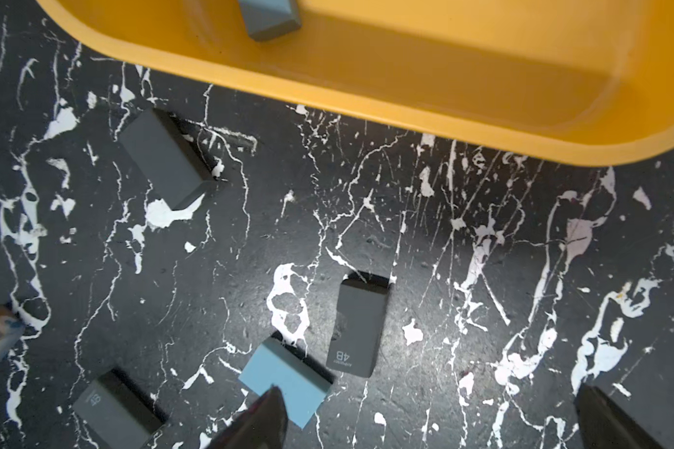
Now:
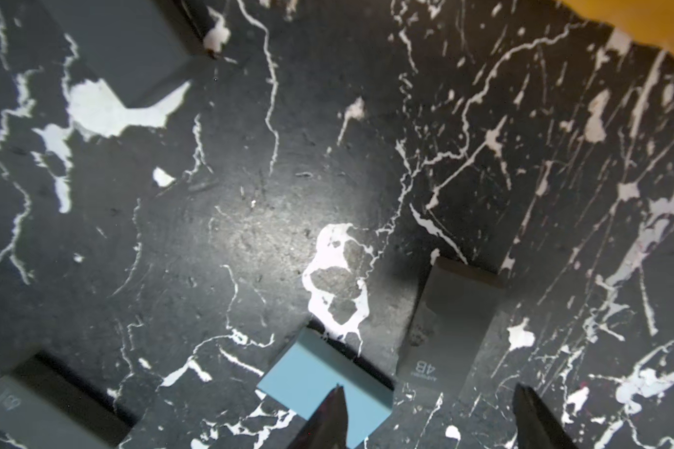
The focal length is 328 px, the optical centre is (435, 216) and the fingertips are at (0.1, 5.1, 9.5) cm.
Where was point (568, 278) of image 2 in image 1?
[435, 286]
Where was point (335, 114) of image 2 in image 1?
[279, 200]
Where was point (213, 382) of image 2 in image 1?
[215, 384]
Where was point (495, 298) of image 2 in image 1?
[384, 302]
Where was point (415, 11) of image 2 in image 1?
[315, 142]
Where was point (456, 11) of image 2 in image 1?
[336, 139]
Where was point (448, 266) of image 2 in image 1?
[349, 283]
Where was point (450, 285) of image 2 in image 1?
[350, 294]
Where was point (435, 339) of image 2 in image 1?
[346, 333]
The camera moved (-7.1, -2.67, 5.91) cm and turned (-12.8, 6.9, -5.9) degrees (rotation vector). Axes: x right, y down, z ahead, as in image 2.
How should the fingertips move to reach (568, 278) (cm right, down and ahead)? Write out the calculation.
Match in image 1: (435, 286)
Lens distortion: small
With the camera's turn undone = (435, 286) rotated by (12.8, -6.9, 5.9) degrees = (392, 210)
Parallax in x = 392 - 568 = -176 px
Pixels from centre = 392 - 435 = -43 px
Depth = (focal length · move right - pixels from centre · move ahead) / parallax = (328 · (-7.1) - (-43) · 5.91) / (-176) = (-2328.8 - (-254.13)) / (-176) = -2074.67 / (-176) = 11.8 cm
Right of the camera = (x - centre x) · depth / focal length = (568 - 435) · 11.8 / 328 = 4.8 cm
Down from the camera = (y - centre y) · depth / focal length = (278 - 216) · 11.8 / 328 = 2.2 cm
From the fingertips = (right, down, depth) - fingertips = (4.8, 2.2, 11.8) - (0.1, 5.1, 9.5) = (4.7, -2.9, 2.3) cm
Between the fingers? no
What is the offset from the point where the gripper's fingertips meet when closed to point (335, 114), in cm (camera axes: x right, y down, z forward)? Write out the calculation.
Match in image 1: (279, 200)
Lens distortion: small
With the camera's turn undone = (279, 200) rotated by (12.8, -6.9, 5.9) degrees = (226, 100)
Parallax in x = 226 - 335 = -109 px
Pixels from centre = 226 - 435 = -209 px
Depth = (focal length · move right - pixels from centre · move ahead) / parallax = (328 · (-7.1) - (-209) · 5.91) / (-109) = (-2328.8 - (-1235.19)) / (-109) = -1093.61 / (-109) = 10.0 cm
Right of the camera ≈ -3.0 cm
Down from the camera ≈ -2.9 cm
From the fingertips = (right, down, depth) - fingertips = (-3.0, -2.9, 10.0) - (0.1, 5.1, 9.5) = (-3.1, -8.0, 0.5) cm
Between the fingers? no
